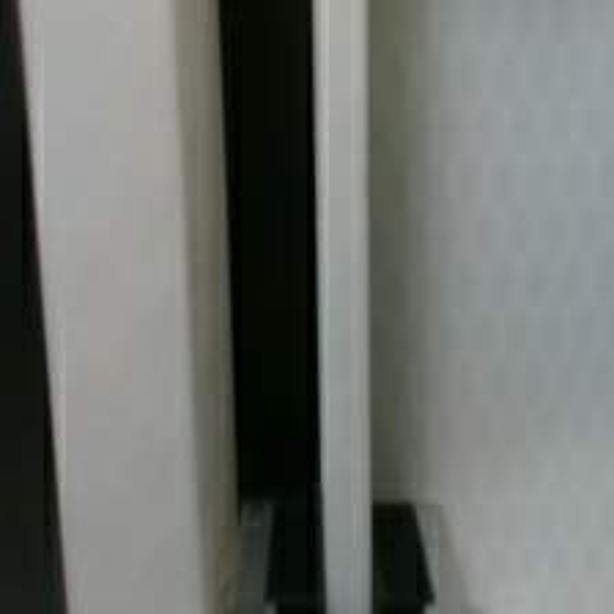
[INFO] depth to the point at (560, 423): 89 mm
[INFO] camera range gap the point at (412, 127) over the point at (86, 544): 20 mm
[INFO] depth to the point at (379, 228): 85 mm
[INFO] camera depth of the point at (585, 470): 90 mm
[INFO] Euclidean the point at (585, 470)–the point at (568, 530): 8 mm
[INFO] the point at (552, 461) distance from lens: 90 mm
